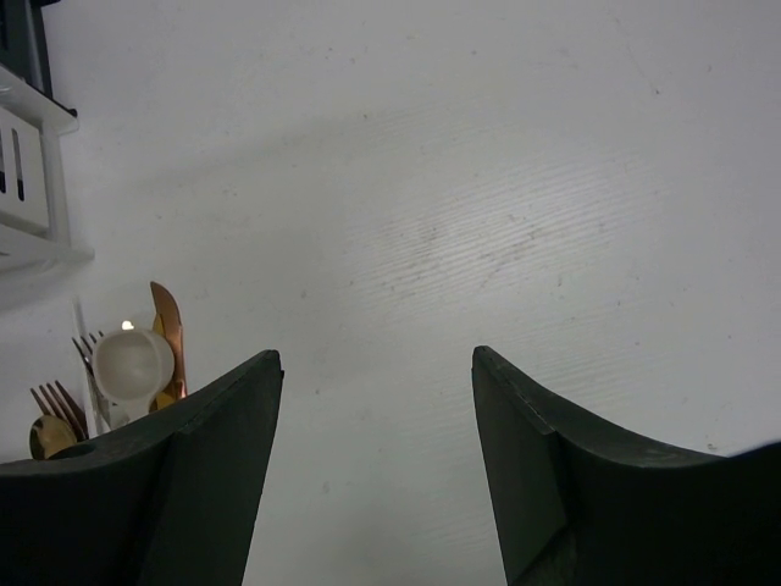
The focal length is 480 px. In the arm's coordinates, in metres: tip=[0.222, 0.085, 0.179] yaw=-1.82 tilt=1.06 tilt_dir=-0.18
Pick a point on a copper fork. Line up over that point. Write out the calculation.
Copper fork: at (61, 405)
Spot straight below the gripper: (415, 373)
Error right in the picture ≈ -0.240 m
Error up in the picture ≈ -0.020 m
Picture right, in the arm's axes = (cos(yaw), sin(yaw)) = (cos(-1.82), sin(-1.82)) = (-0.247, -0.969)
Picture up, in the arm's axes = (-sin(yaw), cos(yaw)) = (0.969, -0.247)
Move = error right × picture right + error up × picture up = -0.240 × (-0.247, -0.969) + (-0.020) × (0.969, -0.247) = (0.040, 0.237) m
Goal = tip + move = (0.222, 0.085) + (0.040, 0.237) = (0.262, 0.322) m
Distance to move = √(0.040² + 0.237²) = 0.240 m
Lined up before the move (within 0.02 m)? 0.240 ≥ 0.02, so no
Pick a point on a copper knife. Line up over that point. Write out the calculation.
Copper knife: at (166, 308)
Spot straight below the gripper: (415, 373)
Error right in the picture ≈ -0.168 m
Error up in the picture ≈ 0.045 m
Picture right, in the arm's axes = (cos(yaw), sin(yaw)) = (cos(-1.82), sin(-1.82)) = (-0.247, -0.969)
Picture up, in the arm's axes = (-sin(yaw), cos(yaw)) = (0.969, -0.247)
Move = error right × picture right + error up × picture up = -0.168 × (-0.247, -0.969) + 0.045 × (0.969, -0.247) = (0.085, 0.152) m
Goal = tip + move = (0.222, 0.085) + (0.085, 0.152) = (0.307, 0.237) m
Distance to move = √(0.085² + 0.152²) = 0.174 m
Lined up before the move (within 0.02 m)? 0.174 ≥ 0.02, so no
